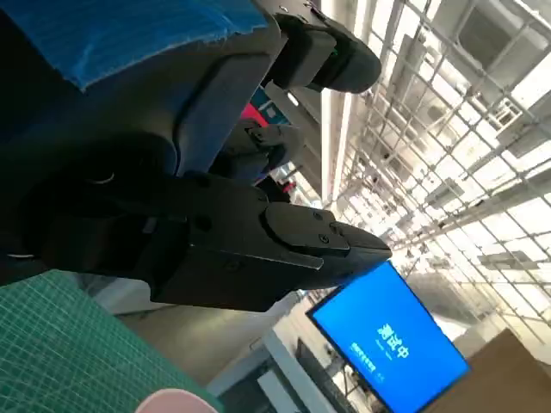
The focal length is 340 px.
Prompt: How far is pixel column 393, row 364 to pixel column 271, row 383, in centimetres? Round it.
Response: 45 centimeters

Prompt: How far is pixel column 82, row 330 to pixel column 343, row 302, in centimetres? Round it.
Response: 91 centimeters

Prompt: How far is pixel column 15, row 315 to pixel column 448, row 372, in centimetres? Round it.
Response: 128 centimeters

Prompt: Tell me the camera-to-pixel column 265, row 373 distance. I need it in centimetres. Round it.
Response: 101 centimeters

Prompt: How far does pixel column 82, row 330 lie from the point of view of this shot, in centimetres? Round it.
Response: 38 centimeters

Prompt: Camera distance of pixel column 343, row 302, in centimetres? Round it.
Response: 115 centimeters

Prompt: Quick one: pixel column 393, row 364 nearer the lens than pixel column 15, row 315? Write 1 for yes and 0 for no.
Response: 0

